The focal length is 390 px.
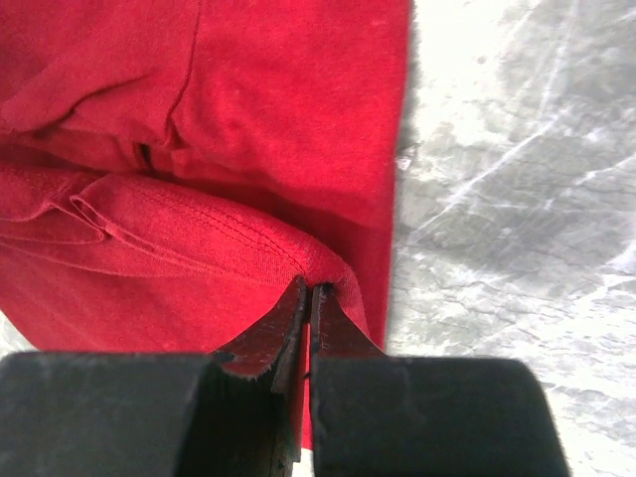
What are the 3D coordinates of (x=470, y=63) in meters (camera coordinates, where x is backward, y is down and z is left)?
(-0.133, -0.059, -0.050)

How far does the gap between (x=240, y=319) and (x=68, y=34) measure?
14.7cm

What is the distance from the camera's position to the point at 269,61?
142mm

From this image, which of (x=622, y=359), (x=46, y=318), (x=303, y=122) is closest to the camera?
(x=303, y=122)

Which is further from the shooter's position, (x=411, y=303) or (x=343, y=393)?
(x=411, y=303)

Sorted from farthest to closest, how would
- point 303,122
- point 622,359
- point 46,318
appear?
point 46,318, point 622,359, point 303,122

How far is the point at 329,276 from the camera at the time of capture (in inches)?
5.69

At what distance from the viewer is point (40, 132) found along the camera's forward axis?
0.191m

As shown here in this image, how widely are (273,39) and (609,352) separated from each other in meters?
0.189

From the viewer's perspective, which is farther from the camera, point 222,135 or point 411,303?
point 411,303

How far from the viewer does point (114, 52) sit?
148 mm

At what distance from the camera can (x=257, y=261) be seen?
15.3 centimetres

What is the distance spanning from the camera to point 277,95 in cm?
14.7

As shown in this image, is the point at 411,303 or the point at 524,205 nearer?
the point at 524,205

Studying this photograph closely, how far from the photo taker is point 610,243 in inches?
5.80

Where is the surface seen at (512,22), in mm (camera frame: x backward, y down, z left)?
(-124, -69, -60)

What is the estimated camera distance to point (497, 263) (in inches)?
6.50

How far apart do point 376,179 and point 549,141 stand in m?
0.063

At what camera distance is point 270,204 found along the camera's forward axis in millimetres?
172

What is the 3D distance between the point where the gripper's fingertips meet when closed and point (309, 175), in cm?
4.3

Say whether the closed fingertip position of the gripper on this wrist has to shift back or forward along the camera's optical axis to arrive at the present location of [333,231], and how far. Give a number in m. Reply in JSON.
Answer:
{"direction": "forward", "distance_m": 0.020}

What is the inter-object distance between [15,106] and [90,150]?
1.27 inches

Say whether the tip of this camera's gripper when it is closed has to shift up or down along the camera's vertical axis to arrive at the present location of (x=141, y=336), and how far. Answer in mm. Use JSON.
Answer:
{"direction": "down", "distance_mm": 40}

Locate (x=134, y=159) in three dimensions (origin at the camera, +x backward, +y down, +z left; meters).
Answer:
(-0.179, -0.035, 0.088)

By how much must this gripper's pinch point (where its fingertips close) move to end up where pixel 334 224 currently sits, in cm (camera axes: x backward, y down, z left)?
(-1.8, -2.4, -0.9)

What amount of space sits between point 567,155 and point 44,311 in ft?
0.970

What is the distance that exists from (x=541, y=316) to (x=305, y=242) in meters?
0.110
